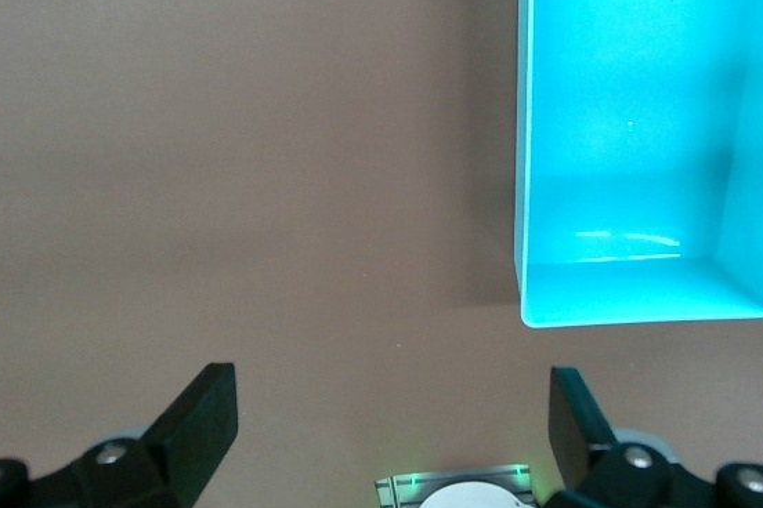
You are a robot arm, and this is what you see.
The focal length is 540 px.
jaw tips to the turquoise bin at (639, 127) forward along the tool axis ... 14.6 inches.
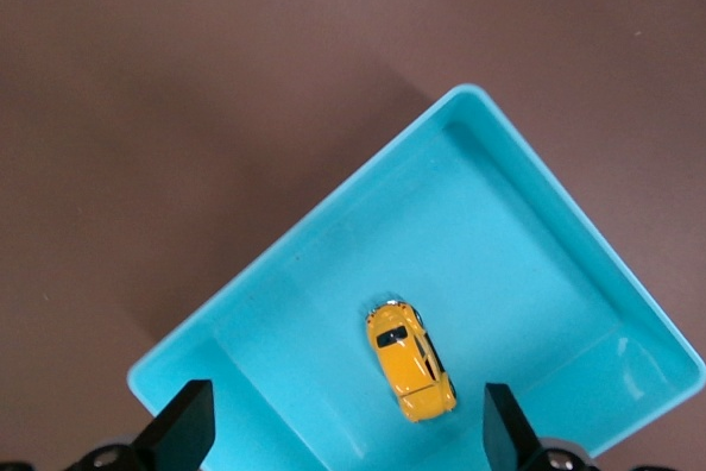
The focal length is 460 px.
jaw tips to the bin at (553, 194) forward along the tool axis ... 5.4 inches.
